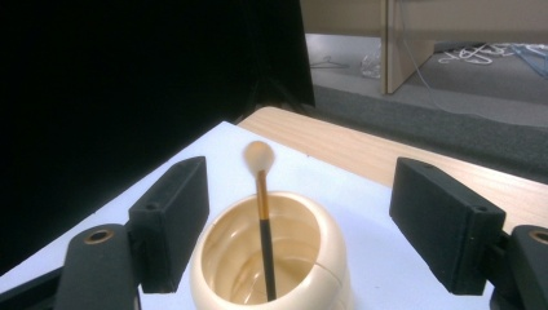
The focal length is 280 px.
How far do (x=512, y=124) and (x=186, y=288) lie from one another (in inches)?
65.19

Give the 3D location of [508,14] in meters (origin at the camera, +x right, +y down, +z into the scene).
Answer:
(1.003, -0.598, 1.192)

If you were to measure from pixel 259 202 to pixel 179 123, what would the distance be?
0.864 meters

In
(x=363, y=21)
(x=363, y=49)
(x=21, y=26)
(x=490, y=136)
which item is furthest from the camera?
(x=363, y=49)

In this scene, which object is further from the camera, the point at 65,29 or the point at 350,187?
the point at 65,29

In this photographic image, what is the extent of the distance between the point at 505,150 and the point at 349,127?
797 millimetres

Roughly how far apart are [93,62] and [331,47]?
2.182 meters

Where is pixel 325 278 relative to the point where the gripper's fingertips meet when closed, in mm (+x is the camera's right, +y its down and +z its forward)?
(20, 62, 42)

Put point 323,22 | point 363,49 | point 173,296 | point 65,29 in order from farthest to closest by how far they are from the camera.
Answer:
point 363,49
point 323,22
point 65,29
point 173,296

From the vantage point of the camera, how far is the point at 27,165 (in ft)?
2.296

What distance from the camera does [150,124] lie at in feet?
2.966

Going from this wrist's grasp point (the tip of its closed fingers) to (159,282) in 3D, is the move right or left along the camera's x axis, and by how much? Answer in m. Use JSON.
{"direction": "left", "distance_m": 0.037}

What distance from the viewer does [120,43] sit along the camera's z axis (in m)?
0.775

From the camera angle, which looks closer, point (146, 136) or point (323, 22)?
point (146, 136)

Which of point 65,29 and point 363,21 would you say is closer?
point 65,29

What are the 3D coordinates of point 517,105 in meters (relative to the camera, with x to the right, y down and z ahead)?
(1.259, -0.256, 1.437)

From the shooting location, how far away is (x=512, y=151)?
123.9 centimetres

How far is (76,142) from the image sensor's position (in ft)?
2.505

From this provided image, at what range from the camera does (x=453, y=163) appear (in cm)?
34.6

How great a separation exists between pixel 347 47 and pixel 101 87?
216.0 centimetres

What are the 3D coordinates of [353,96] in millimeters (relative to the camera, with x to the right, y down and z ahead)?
(526, -385, 1841)

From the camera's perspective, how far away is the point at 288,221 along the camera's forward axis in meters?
0.209

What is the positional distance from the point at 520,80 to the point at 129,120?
78.85 inches

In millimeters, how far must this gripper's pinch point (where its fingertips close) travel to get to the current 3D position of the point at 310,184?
238

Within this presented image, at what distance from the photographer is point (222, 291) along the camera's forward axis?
197 mm

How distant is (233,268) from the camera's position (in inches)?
8.33

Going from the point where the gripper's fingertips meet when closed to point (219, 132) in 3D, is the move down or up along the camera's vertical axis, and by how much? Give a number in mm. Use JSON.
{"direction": "up", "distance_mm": 46}
